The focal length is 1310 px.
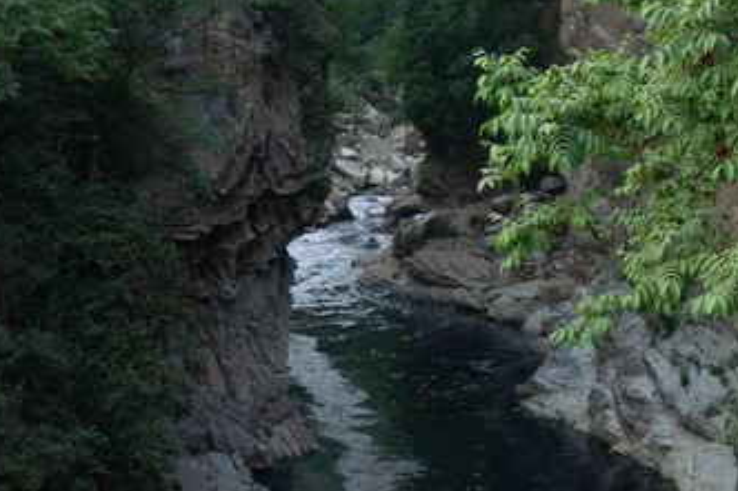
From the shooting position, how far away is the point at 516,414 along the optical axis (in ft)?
104

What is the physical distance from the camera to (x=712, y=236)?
9.73m

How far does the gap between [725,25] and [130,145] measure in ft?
45.7

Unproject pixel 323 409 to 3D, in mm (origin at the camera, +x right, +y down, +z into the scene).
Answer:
(-1099, 3957, 31655)

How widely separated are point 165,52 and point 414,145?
135 feet

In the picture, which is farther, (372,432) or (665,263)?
(372,432)

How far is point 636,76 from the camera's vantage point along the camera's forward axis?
9760mm

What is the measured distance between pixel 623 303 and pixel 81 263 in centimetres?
1088

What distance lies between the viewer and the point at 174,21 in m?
23.4

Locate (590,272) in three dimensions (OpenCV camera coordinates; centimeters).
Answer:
(680, 81, 4039)

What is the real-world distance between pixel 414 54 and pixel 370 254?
772 cm

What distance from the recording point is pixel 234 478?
22.4 meters

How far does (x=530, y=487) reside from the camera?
89.8ft

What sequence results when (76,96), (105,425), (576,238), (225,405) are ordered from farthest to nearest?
1. (576,238)
2. (225,405)
3. (76,96)
4. (105,425)

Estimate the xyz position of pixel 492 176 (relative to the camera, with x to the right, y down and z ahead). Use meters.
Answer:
(0.98, -0.55, 10.44)

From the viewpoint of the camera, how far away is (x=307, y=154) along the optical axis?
1209 inches

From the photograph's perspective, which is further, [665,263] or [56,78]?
[56,78]

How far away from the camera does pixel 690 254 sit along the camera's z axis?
9539 mm

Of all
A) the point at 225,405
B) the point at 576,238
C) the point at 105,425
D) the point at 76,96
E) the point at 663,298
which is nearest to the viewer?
the point at 663,298

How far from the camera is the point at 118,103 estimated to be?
2132 centimetres

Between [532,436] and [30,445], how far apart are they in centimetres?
1719

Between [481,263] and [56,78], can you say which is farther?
[481,263]

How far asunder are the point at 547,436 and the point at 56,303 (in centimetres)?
1551
